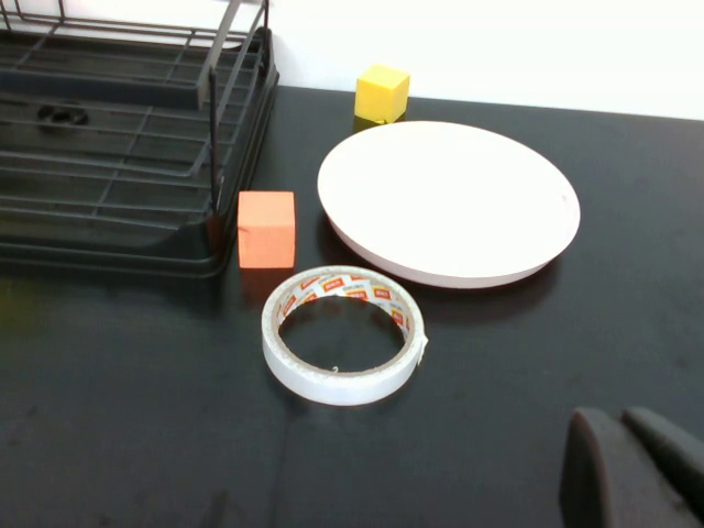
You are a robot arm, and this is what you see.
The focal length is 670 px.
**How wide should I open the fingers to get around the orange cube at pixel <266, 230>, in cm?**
roughly 3.6 centimetres

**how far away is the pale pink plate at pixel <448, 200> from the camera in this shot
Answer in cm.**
The camera is 52.2 centimetres from the pale pink plate at pixel <448, 200>.

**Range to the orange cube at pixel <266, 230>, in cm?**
I'd estimate 42.3 centimetres.

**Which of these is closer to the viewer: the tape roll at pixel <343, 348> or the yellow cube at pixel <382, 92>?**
Pretty sure it's the tape roll.

